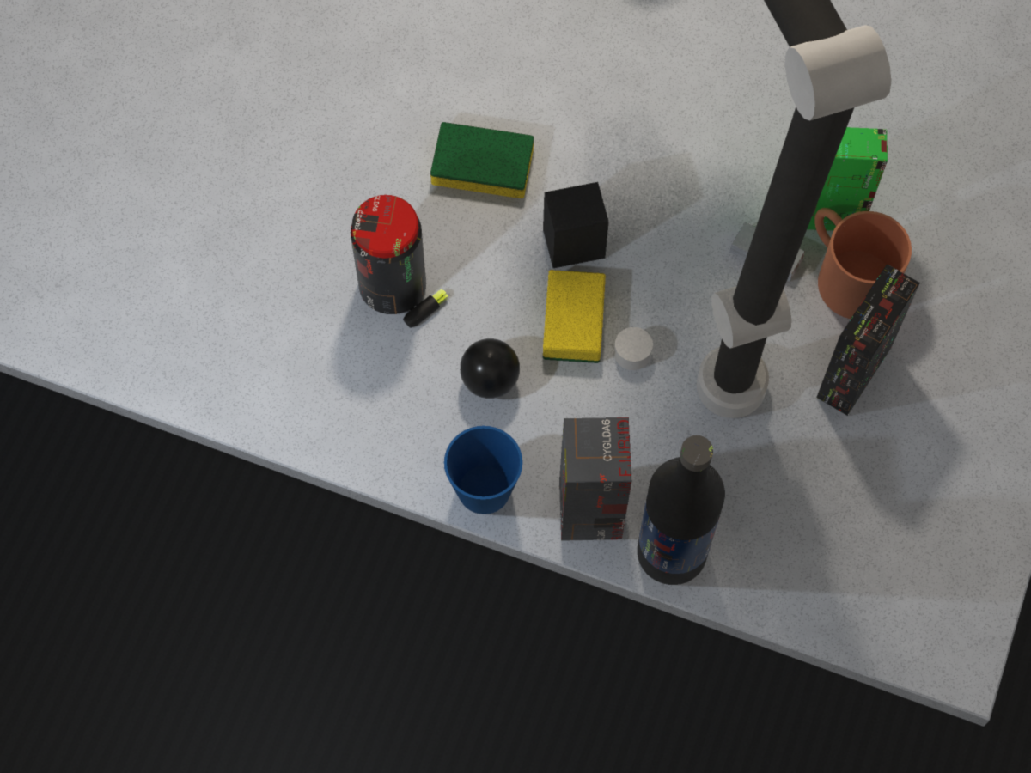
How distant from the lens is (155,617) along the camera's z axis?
8.815 ft

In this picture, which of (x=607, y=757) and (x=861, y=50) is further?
(x=607, y=757)

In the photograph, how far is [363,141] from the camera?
7.490 feet

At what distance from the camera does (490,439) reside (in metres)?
2.068

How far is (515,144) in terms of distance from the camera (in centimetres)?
225.0

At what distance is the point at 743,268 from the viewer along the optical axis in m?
1.877

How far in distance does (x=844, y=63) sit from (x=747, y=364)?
60.6 centimetres

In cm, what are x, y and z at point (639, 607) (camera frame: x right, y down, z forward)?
(17.3, 30.9, 269.5)

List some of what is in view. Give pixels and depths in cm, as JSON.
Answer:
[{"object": "box", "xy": [867, 339], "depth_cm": 200.0}, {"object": "cup", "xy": [483, 467], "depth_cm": 211.7}]

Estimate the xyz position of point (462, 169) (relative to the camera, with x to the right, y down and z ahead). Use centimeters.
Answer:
(-6.1, -25.1, 223.7)

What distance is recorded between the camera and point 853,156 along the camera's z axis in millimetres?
2086

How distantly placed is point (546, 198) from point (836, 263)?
327 mm

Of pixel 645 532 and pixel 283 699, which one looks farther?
pixel 283 699

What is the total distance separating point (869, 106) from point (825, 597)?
2.020 feet

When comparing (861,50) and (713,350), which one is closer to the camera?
(861,50)

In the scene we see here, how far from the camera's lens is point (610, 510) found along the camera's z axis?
200.1 cm

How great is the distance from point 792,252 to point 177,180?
0.814 m

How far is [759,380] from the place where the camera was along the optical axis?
2125mm
